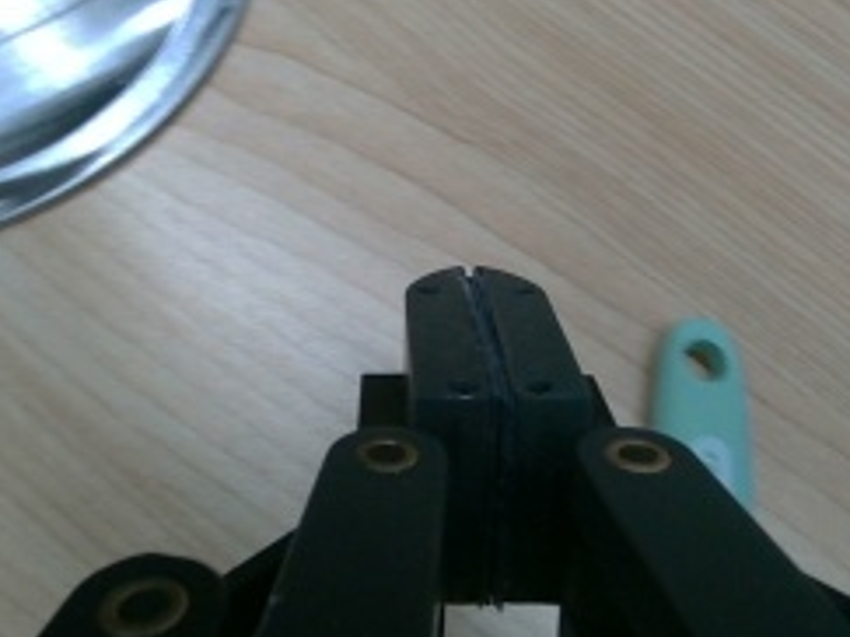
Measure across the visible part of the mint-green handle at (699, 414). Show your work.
Physical size ≈ 1.6 cm
Edges: (655, 417), (746, 411)
Size in the image = sqrt((746 - 655)^2 + (417 - 411)^2) = 91 px
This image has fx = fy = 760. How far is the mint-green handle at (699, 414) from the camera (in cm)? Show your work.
Distance from the camera = focal length * physical size / size in the image = 760 * 1.6 / 91 = 13.4 cm
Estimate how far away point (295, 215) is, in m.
0.146
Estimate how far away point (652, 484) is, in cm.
6.6
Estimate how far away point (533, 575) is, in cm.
7.9
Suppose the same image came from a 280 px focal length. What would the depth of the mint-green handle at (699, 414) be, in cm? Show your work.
Distance from the camera = focal length * physical size / size in the image = 280 * 1.6 / 91 = 4.9 cm
